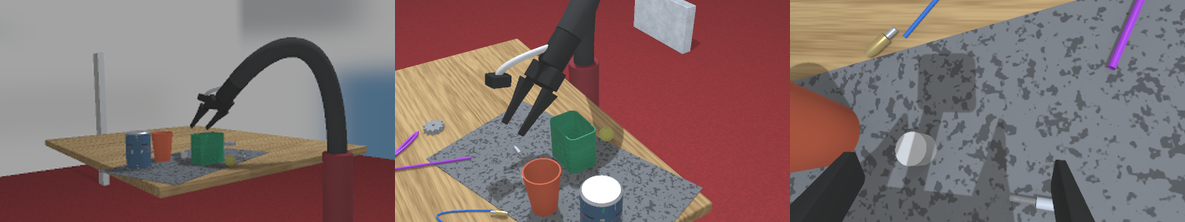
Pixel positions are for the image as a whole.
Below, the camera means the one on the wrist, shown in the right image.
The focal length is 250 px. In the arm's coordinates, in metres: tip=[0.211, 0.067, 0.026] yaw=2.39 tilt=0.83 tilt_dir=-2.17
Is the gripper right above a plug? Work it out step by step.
Plug: at (1038, 202)
Spot straight below the gripper: (999, 164)
Error right in the image ≈ 0.028 m
Error up in the image ≈ -0.022 m
Image right, in the arm's axes = (cos(yaw), sin(yaw)) = (cos(2.39), sin(2.39)) = (-0.731, 0.683)
Image up, in the arm's axes = (-sin(yaw), cos(yaw)) = (-0.683, -0.731)
Move = error right × image right + error up × image up = 0.028 × (-0.731, 0.683) + (-0.022) × (-0.683, -0.731) = (-0.005, 0.035) m
Target = tip + move = (0.211, 0.067) + (-0.005, 0.035) = (0.206, 0.102) m
Length of the move = √((-0.005)² + 0.035²) = 0.035 m
Lined up (within 0.02 m)? 0.035 ≥ 0.02, so no
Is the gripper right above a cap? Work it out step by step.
Cap: at (915, 149)
Spot straight below the gripper: (999, 164)
Error right in the image ≈ -0.056 m
Error up in the image ≈ 0.008 m
Image right, in the arm's axes = (cos(yaw), sin(yaw)) = (cos(2.39), sin(2.39)) = (-0.731, 0.683)
Image up, in the arm's axes = (-sin(yaw), cos(yaw)) = (-0.683, -0.731)
Move = error right × image right + error up × image up = -0.056 × (-0.731, 0.683) + 0.008 × (-0.683, -0.731) = (0.035, -0.044) m
Target = tip + move = (0.211, 0.067) + (0.035, -0.044) = (0.246, 0.023) m
Length of the move = √(0.035² + (-0.044)²) = 0.056 m
Lined up (within 0.02 m)? 0.056 ≥ 0.02, so no
